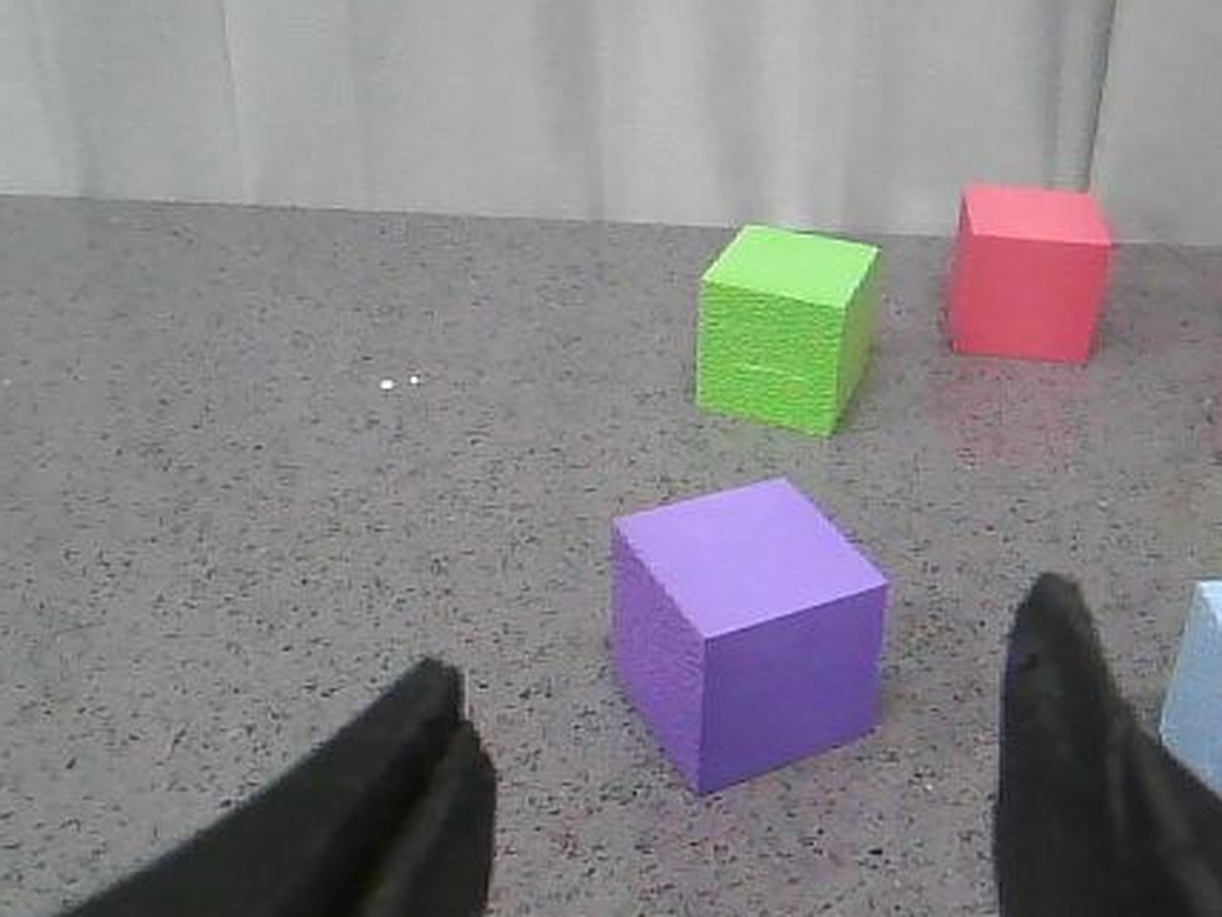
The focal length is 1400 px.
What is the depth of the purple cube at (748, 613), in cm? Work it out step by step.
True span ≈ 8.1 cm
Endpoints: (715, 494), (790, 758)
Span in pixels = √((790 − 715)² + (758 − 494)²) = 274 px
Distance from the camera = focal length × true span ÷ span in pixels = 1400 × 8.1 ÷ 274 = 41.4 cm
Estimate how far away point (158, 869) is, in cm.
7.8
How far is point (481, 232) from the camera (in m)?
0.725
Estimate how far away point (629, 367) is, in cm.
61.4
